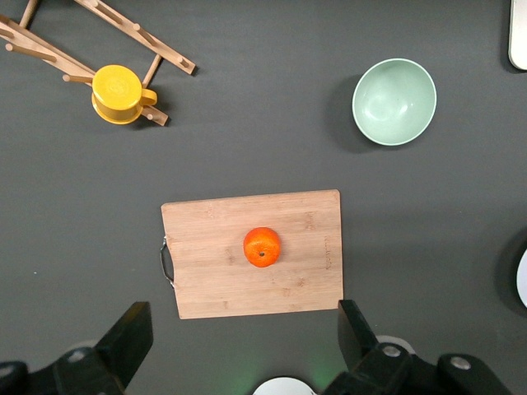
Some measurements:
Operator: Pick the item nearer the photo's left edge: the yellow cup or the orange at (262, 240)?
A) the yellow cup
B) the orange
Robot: A)
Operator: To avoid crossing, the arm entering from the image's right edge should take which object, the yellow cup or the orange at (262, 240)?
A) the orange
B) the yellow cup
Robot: A)
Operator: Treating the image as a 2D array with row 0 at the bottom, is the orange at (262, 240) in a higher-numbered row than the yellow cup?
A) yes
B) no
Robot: B)
